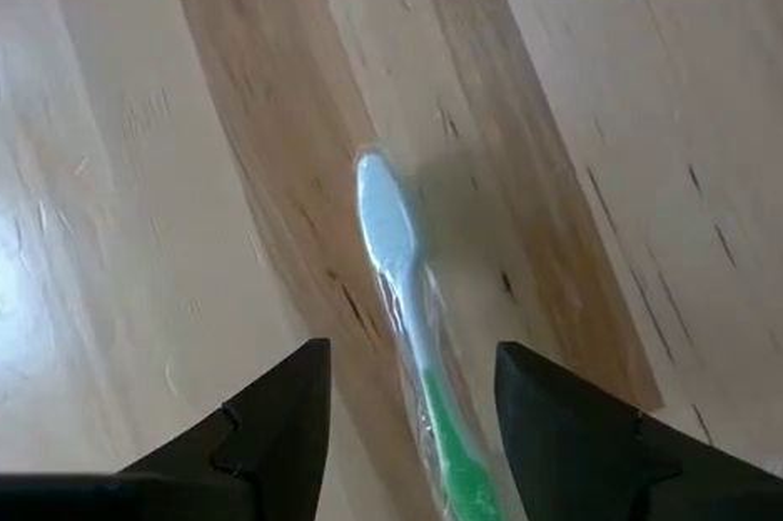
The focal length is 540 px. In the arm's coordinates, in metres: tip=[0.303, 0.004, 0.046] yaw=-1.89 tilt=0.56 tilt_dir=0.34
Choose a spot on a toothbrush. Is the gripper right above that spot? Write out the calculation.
Toothbrush: at (389, 234)
Going straight down, the gripper lands at: (452, 365)
Offset right in the image ≈ -0.013 m
Offset up in the image ≈ 0.034 m
Image right, in the arm's axes = (cos(yaw), sin(yaw)) = (cos(-1.89), sin(-1.89)) = (-0.314, -0.949)
Image up, in the arm's axes = (-sin(yaw), cos(yaw)) = (0.949, -0.314)
Move = offset right × image right + offset up × image up = -0.013 × (-0.314, -0.949) + 0.034 × (0.949, -0.314) = (0.036, 0.002) m
New position = tip + move = (0.303, 0.004) + (0.036, 0.002) = (0.339, 0.006) m
Distance to move = √(0.036² + 0.002²) = 0.036 m
Lined up (within 0.02 m)? 0.036 ≥ 0.02, so no
